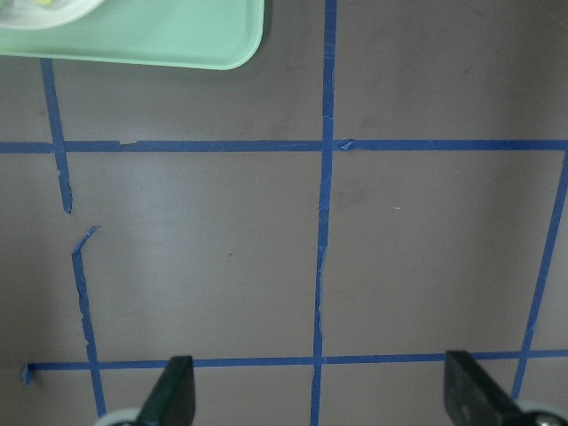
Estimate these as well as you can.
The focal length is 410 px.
1. Using depth, how far is the spot at pixel (212, 179) from the spot at pixel (30, 132)?
Roughly 16.6 cm
2. What's the camera's distance to the spot at pixel (79, 270)?
Roughly 41.3 cm
3. So how far away from us is the spot at pixel (30, 132) in this picture?
Roughly 36.8 cm
